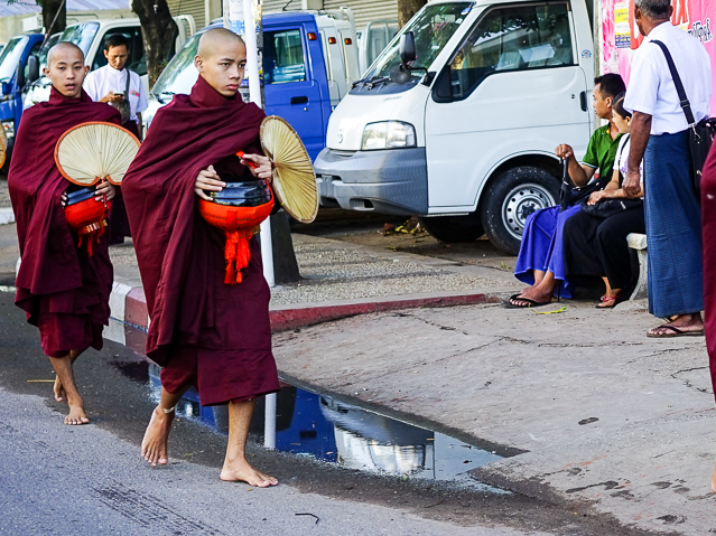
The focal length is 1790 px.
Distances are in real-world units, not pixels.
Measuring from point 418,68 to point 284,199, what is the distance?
25.7 ft

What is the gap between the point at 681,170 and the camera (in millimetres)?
9193

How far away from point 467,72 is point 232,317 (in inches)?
312

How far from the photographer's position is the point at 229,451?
742cm

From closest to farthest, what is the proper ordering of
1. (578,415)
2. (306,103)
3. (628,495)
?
(628,495) → (578,415) → (306,103)

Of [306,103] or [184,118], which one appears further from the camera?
[306,103]

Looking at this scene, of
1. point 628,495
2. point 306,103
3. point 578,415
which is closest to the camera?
point 628,495

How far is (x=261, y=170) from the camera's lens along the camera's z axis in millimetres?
7223

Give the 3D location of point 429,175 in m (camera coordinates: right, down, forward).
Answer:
(0.59, -0.76, 14.74)

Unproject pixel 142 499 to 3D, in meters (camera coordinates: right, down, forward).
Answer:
(-0.81, 0.88, 7.07)

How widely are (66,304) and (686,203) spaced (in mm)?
3175

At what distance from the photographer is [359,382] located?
983 centimetres

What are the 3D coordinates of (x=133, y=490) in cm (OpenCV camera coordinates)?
(-86, 86, 724)

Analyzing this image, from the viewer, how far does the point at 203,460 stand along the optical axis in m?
7.90

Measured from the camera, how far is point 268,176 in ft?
23.8

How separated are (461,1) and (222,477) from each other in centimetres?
831

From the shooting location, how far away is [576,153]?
48.7ft

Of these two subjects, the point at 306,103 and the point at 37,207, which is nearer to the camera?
the point at 37,207

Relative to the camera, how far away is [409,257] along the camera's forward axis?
14.7m

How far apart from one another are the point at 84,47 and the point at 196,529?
66.6 ft

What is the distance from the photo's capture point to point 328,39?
62.5ft

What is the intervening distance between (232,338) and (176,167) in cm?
73
